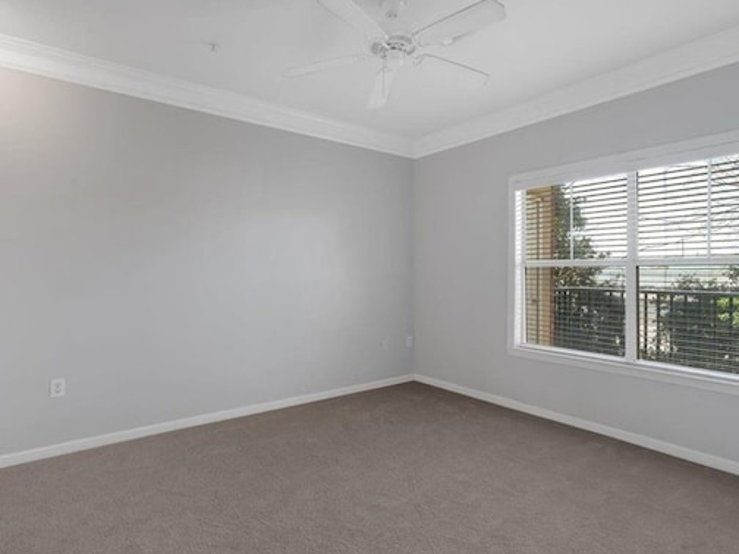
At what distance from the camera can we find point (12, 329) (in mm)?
2923

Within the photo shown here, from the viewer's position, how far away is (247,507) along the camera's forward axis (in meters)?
2.42

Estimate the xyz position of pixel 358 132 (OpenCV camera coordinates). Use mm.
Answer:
(-112, -1468, 4646)

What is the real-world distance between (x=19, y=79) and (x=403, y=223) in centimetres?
349

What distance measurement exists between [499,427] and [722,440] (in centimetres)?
141

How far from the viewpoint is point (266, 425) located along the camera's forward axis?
3673mm

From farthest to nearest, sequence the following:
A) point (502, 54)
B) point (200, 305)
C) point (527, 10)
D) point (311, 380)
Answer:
1. point (311, 380)
2. point (200, 305)
3. point (502, 54)
4. point (527, 10)

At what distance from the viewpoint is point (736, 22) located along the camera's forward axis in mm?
2724

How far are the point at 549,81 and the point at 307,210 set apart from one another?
2.30 m

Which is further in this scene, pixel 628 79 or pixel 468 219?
pixel 468 219

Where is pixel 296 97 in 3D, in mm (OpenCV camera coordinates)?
(-610, -1509, 3835)

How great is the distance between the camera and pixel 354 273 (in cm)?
469

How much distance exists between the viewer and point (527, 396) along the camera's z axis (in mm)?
4037

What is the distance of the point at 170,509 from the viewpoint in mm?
2387

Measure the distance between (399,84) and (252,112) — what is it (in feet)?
4.24

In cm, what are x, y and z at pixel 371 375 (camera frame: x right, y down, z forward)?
(2, 104, 483)

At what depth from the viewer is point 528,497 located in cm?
255

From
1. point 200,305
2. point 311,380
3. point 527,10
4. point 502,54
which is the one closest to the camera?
point 527,10

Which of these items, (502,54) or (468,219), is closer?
(502,54)

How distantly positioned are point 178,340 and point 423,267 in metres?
2.63

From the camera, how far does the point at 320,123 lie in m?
4.36

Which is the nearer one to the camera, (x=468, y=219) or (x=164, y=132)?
(x=164, y=132)

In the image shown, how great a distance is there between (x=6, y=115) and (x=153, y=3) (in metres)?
1.28
